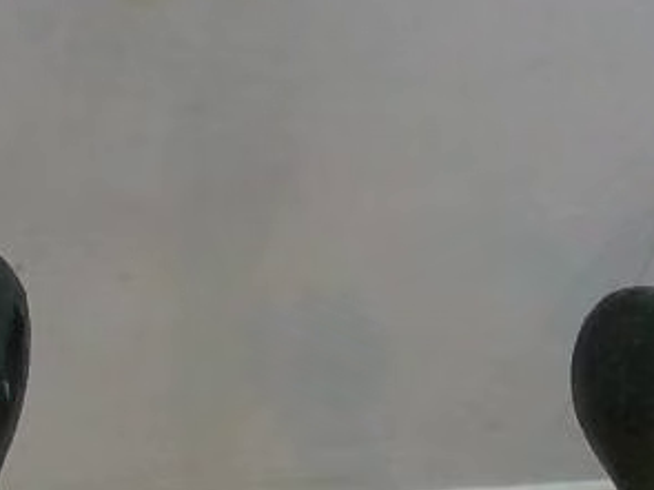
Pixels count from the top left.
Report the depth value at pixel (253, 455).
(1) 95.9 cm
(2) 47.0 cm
1
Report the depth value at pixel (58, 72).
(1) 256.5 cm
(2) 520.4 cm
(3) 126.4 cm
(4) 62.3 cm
4
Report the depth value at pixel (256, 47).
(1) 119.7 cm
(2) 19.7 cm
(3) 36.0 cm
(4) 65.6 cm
4
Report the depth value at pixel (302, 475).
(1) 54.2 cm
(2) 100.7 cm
2
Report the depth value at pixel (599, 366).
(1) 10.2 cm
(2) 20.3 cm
1
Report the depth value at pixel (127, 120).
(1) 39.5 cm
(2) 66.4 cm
2
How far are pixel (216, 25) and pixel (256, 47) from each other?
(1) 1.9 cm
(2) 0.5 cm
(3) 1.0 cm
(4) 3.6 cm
4
